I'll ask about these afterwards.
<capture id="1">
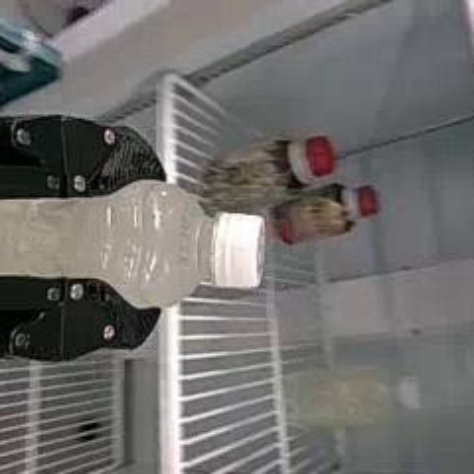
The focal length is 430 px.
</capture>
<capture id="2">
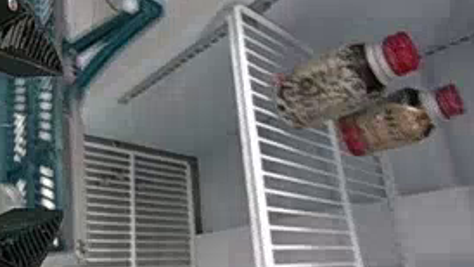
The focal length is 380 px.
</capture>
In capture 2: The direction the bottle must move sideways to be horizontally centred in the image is left.
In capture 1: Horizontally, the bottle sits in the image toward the right.
